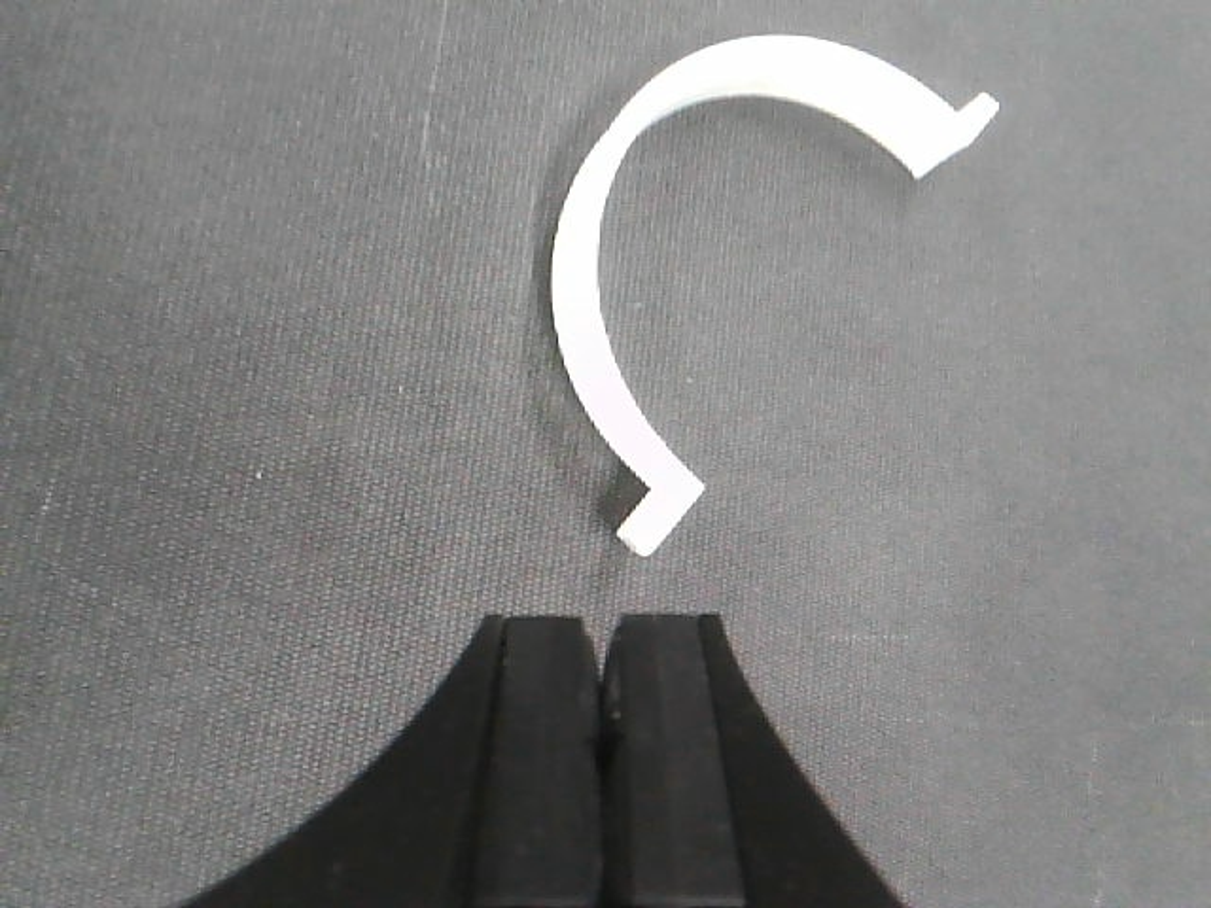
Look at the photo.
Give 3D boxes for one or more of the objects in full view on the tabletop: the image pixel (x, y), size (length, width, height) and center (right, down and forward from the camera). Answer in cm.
white curved plastic part: [909, 120], [18.6, 9.1, 2.1], [3.7, -7.1, 28.3] cm

